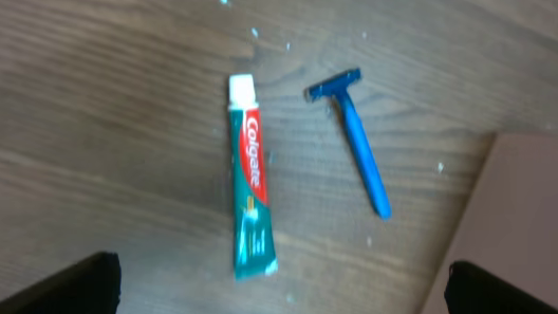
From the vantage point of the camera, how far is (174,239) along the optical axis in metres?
0.26

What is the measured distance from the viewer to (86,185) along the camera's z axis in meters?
0.24

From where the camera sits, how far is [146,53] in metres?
0.24

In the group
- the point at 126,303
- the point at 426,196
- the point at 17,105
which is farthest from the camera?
the point at 426,196

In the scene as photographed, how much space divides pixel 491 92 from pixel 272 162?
0.19 m

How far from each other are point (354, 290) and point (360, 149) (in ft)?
0.39

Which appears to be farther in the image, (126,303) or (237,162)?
(126,303)

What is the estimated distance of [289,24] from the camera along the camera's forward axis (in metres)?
0.25

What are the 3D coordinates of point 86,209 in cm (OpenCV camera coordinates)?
(-13.7, 3.7, 24.4)

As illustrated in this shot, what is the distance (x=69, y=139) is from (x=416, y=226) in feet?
0.89

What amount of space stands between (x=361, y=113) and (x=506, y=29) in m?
0.14

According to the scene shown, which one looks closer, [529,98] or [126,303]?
[126,303]

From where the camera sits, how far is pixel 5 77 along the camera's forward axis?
0.23 m

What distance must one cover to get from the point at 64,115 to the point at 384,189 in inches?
9.21

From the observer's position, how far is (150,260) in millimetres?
254

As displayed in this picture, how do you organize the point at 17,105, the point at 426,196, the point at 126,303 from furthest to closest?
the point at 426,196
the point at 126,303
the point at 17,105

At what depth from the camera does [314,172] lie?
10.33 inches

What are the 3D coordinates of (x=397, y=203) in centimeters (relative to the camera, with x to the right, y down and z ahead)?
(9.6, 3.7, 27.5)

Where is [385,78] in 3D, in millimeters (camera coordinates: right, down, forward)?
(81, -60, 260)

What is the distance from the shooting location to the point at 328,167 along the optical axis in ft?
0.86

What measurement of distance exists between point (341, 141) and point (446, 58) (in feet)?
0.35

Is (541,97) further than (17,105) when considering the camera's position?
Yes

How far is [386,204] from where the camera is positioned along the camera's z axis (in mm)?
262
